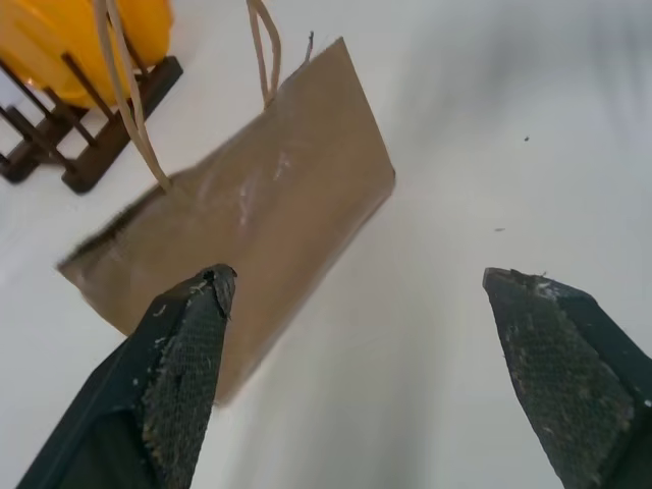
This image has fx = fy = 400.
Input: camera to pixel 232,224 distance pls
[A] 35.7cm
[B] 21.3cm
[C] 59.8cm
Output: [B]
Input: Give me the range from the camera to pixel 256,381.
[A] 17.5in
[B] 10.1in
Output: [B]
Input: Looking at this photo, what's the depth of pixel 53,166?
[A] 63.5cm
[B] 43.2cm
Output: [B]
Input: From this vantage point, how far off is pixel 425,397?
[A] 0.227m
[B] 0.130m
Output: [A]
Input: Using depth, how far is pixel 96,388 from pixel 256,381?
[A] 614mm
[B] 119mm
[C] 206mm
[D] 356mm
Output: [C]
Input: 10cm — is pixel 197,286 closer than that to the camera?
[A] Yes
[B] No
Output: [A]
